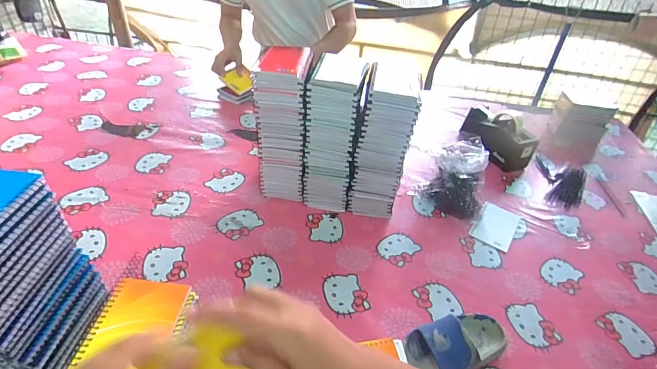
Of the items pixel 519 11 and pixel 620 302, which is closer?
pixel 620 302

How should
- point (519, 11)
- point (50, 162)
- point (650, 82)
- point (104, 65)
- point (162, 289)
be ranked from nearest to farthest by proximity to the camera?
point (162, 289)
point (50, 162)
point (104, 65)
point (519, 11)
point (650, 82)

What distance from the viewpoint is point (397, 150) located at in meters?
0.684

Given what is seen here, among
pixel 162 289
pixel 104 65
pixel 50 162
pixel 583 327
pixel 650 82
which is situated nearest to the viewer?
pixel 162 289

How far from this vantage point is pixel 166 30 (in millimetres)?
1897

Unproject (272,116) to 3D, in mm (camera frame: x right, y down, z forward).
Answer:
(-104, -125, 697)

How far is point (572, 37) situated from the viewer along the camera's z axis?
177.5cm

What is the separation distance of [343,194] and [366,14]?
4.359 feet

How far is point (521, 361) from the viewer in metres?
0.581

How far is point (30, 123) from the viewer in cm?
97.3

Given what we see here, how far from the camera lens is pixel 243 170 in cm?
89.1

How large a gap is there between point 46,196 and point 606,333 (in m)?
0.837

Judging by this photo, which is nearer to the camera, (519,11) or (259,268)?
(259,268)

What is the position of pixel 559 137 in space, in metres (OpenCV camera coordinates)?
(0.716, -0.144, 1.142)

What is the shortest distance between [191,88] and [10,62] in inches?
21.46

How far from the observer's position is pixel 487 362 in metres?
0.570

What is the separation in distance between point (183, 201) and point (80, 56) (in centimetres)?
87.6

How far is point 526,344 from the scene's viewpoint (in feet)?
1.970

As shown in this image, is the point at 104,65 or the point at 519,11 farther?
the point at 519,11

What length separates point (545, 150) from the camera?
1.167 metres

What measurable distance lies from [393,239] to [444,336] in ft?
0.794

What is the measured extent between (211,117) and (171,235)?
445mm

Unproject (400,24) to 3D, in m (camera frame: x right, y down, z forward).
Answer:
(0.334, -0.740, 1.725)
